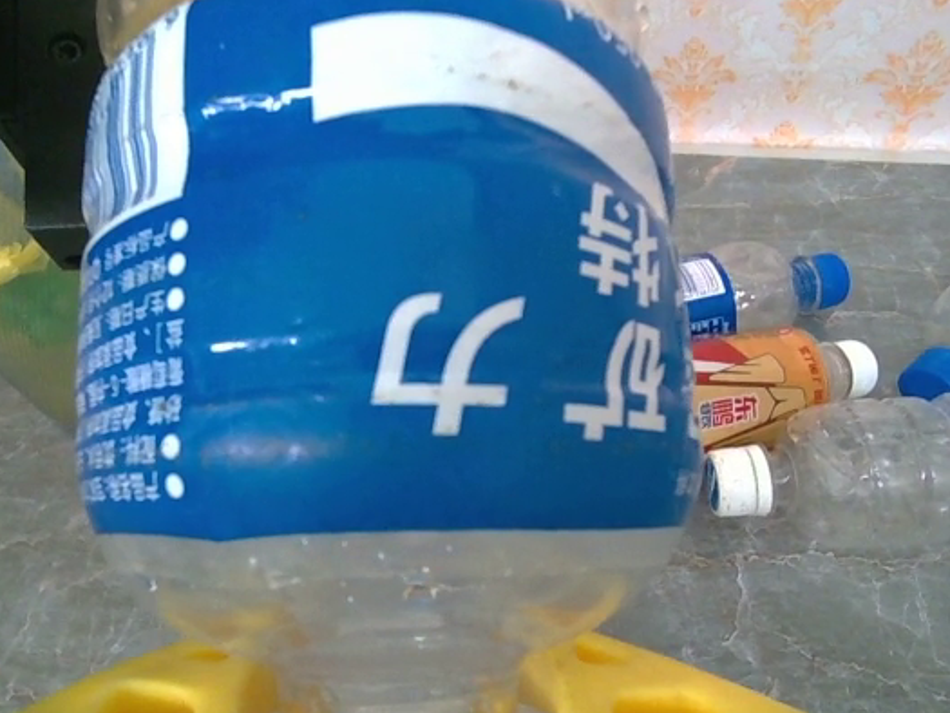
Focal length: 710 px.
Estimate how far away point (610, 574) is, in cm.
6.7
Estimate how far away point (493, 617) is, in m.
0.062
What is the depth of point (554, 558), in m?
0.063
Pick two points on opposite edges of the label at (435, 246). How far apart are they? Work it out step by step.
Real size ≈ 6.1 cm
Edges: (85, 257), (669, 240)
Apparent size = √((669 − 85)² + (257 − 240)²) = 584 px
